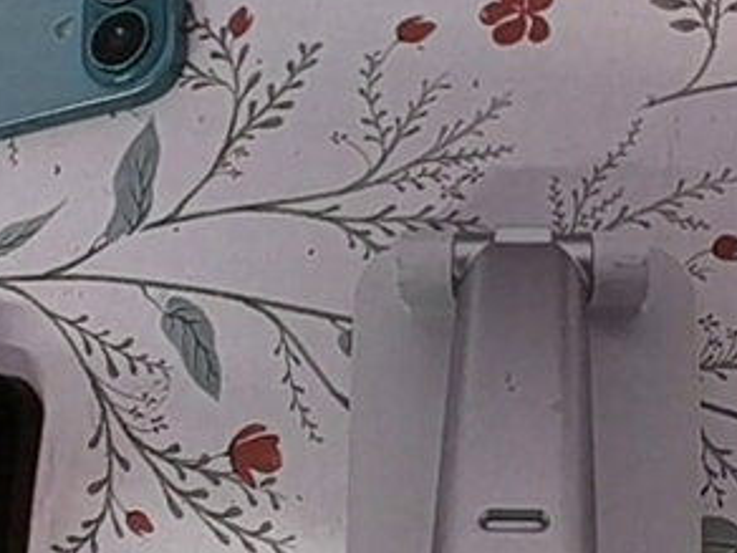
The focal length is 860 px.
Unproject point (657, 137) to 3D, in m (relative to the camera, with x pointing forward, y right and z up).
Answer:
(0.170, 0.060, 0.029)

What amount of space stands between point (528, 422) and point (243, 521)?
0.077 meters

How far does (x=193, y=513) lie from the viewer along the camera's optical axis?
0.568ft

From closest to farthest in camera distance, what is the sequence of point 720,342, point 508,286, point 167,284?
point 508,286 → point 720,342 → point 167,284

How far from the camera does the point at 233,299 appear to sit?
18.1 cm

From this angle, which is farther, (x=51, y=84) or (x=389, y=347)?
(x=51, y=84)

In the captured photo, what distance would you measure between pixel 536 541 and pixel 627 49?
115mm

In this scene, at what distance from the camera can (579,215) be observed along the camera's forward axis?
0.170m

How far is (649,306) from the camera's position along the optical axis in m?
0.163

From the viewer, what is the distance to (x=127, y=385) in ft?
0.596

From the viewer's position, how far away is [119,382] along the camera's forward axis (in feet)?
0.597

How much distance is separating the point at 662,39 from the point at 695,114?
0.019 meters

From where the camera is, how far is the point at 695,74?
0.171 m

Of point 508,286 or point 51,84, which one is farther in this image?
point 51,84

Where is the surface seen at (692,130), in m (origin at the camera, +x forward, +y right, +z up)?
(0.169, 0.067, 0.030)

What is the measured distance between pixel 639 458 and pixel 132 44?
0.466ft

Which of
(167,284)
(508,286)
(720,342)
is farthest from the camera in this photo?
(167,284)

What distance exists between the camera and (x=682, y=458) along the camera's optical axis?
0.155 meters

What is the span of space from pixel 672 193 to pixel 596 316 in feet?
0.100

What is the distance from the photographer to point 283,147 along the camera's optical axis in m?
0.186

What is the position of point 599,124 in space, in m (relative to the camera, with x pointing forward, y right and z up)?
(0.173, 0.048, 0.032)

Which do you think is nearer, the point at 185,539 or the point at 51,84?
the point at 185,539
